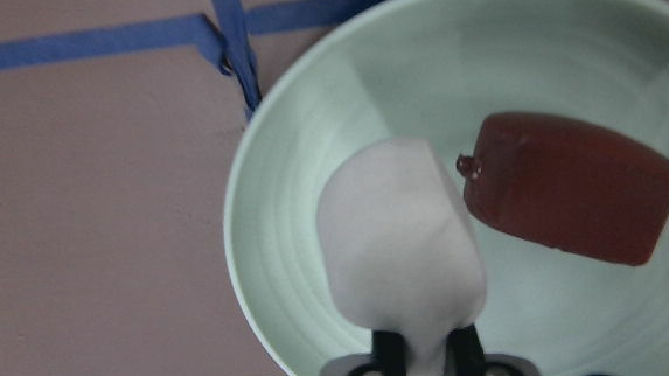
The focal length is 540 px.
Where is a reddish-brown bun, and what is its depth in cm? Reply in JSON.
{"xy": [572, 188], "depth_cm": 15.4}
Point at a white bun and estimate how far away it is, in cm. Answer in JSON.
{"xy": [397, 255], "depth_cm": 14.4}
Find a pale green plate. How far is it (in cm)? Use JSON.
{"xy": [350, 129], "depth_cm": 19.6}
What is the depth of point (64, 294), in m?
0.249
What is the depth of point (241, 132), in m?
0.207
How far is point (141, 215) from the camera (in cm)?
22.7
